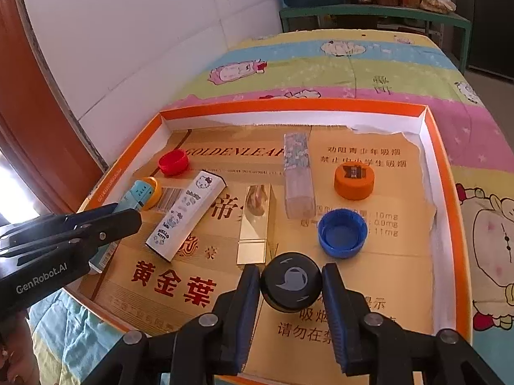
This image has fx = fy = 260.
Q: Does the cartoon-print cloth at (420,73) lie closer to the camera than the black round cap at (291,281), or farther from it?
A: farther
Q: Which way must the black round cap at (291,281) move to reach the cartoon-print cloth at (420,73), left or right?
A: right
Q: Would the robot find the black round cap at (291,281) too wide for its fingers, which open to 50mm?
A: no
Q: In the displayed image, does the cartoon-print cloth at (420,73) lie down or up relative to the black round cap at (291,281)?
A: up
